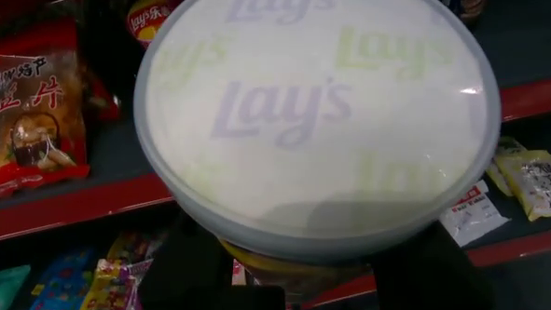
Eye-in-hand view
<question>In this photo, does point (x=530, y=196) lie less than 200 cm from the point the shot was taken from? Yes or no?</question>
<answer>yes</answer>
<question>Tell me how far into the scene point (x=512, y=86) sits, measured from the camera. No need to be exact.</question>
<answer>36 cm</answer>
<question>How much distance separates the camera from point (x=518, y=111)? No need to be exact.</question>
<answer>37 cm</answer>
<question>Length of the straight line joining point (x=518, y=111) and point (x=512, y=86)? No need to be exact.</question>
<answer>3 cm</answer>
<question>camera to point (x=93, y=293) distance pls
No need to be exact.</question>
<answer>71 cm</answer>
